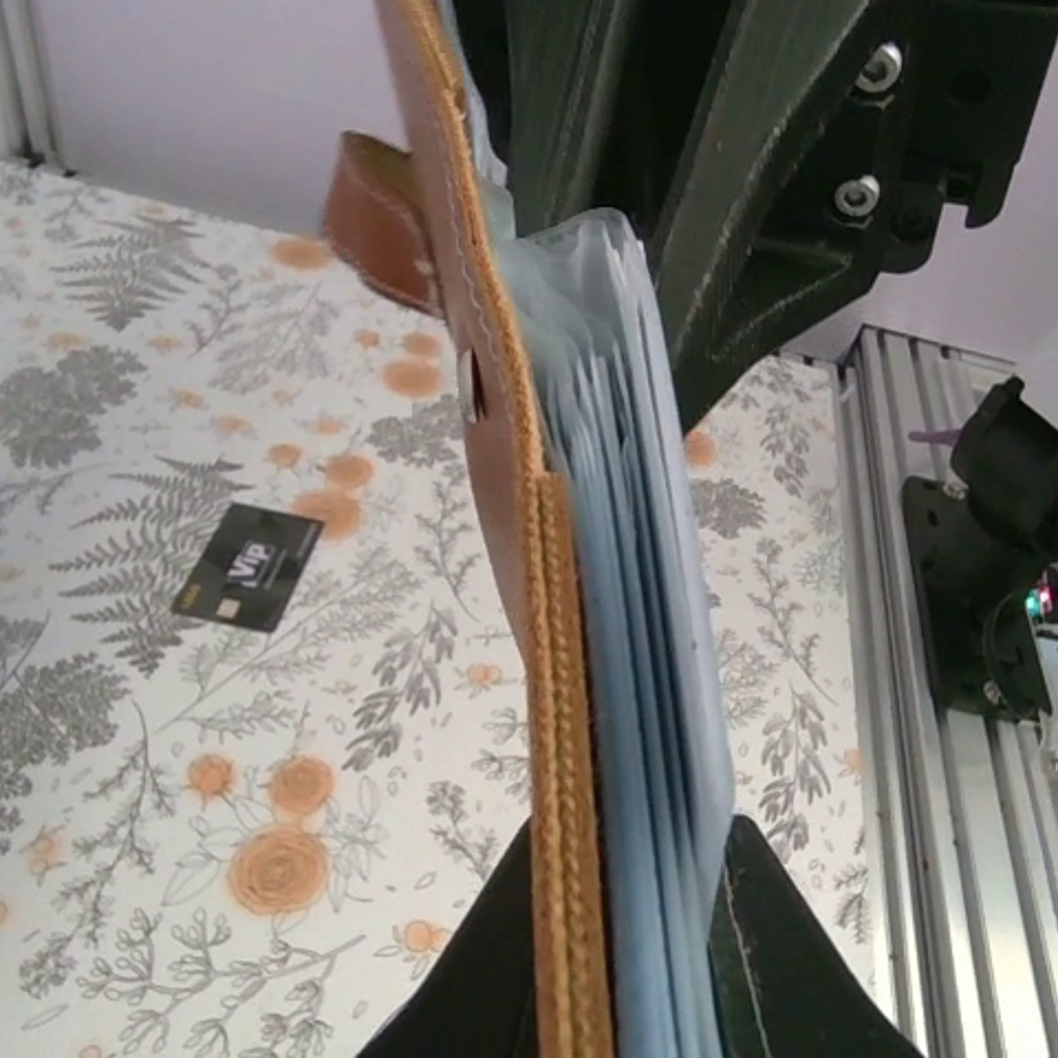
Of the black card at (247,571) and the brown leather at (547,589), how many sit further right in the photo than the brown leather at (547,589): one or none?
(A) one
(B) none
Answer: B
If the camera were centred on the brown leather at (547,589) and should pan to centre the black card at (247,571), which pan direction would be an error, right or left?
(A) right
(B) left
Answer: A
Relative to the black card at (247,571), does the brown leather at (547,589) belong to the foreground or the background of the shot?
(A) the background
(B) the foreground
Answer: B
